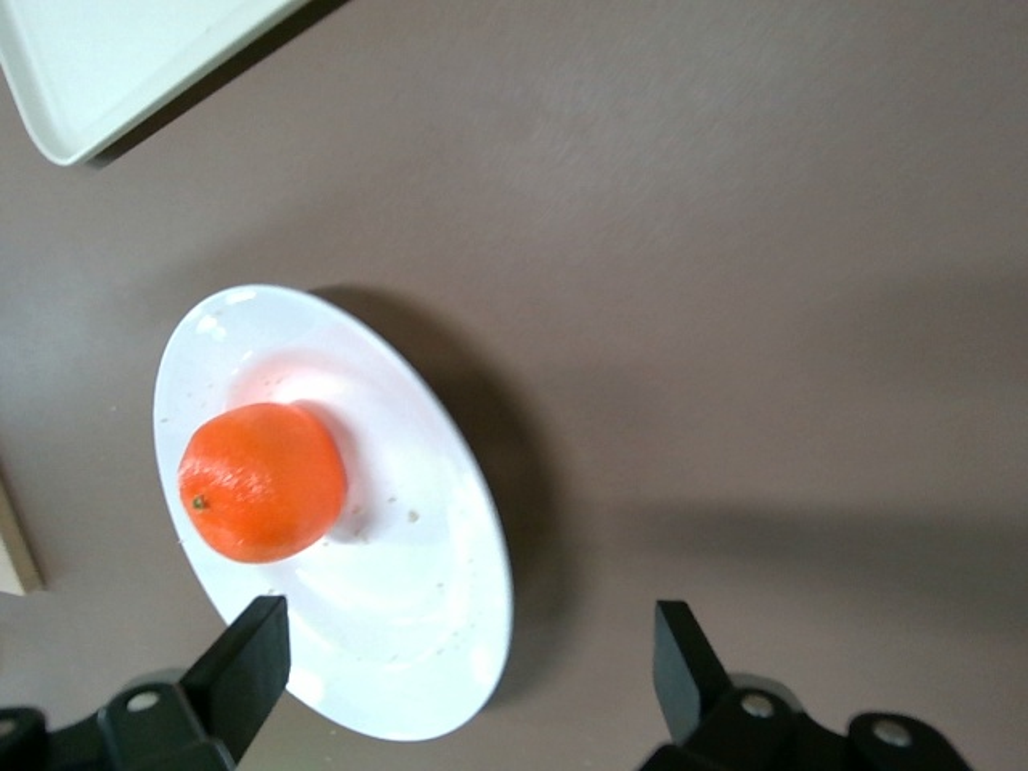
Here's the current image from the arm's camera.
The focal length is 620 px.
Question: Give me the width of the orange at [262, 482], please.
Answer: My estimate is 6.9 cm.

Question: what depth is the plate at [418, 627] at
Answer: Maybe 29.2 cm.

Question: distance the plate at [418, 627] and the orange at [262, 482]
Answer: Approximately 10.0 cm.

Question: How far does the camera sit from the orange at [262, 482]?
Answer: Roughly 25.9 cm from the viewpoint.

